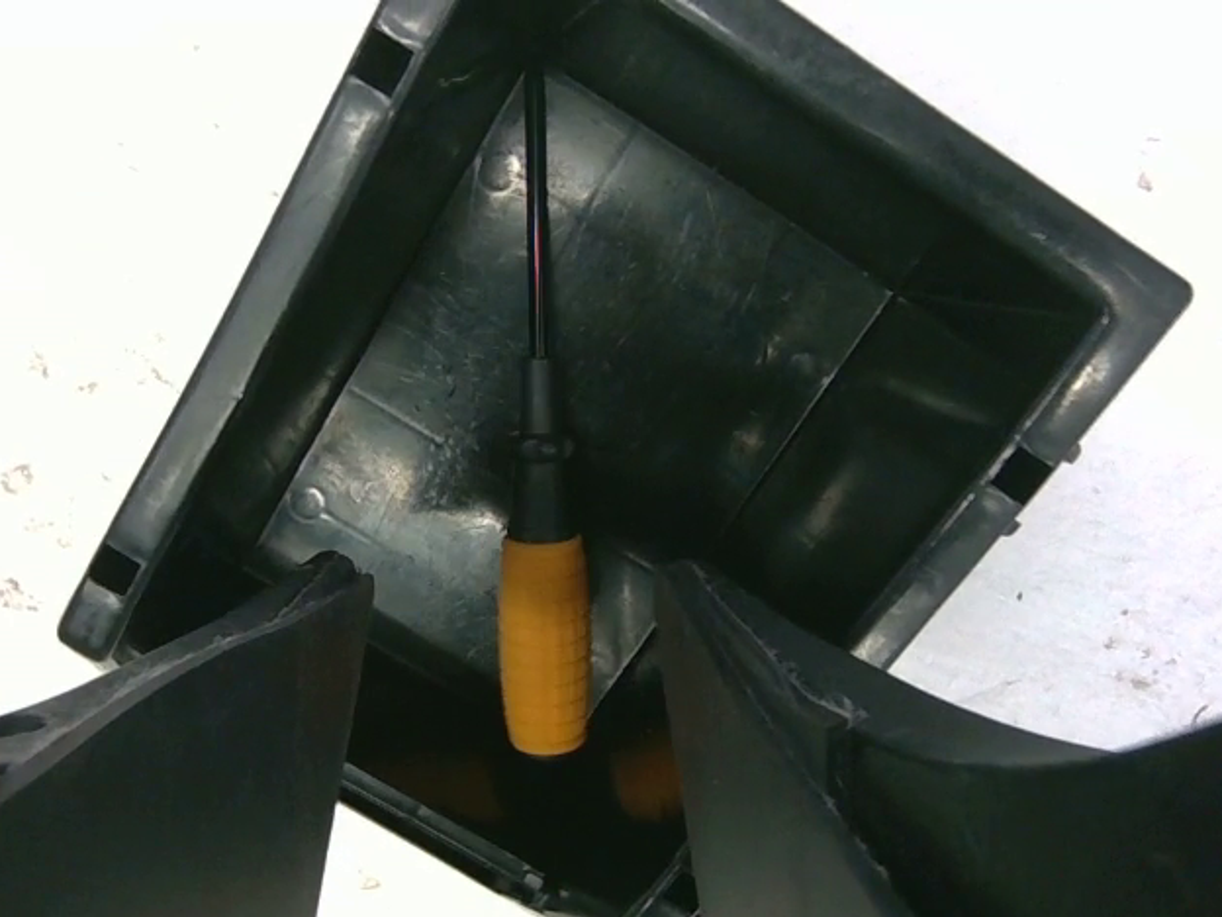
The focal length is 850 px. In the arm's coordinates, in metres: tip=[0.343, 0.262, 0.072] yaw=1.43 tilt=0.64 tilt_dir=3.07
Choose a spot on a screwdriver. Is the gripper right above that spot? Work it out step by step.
Screwdriver: pixel (545, 647)
Where the gripper would land: (520, 501)
Gap right in the picture ~ 0.006 m
Gap up in the picture ~ -0.031 m
Picture right, in the arm's axes = (cos(yaw), sin(yaw)) = (cos(1.43), sin(1.43)) = (0.140, 0.990)
Picture up, in the arm's axes = (-sin(yaw), cos(yaw)) = (-0.990, 0.140)
Move = gap right * picture right + gap up * picture up = 0.006 * (0.140, 0.990) + (-0.031) * (-0.990, 0.140) = (0.032, 0.002) m
Target = tip + move = (0.343, 0.262) + (0.032, 0.002) = (0.375, 0.264) m
Distance to move = sqrt(0.032**2 + 0.002**2) = 0.032 m
Lined up (within 0.02 m)? 0.032 >= 0.02, so no
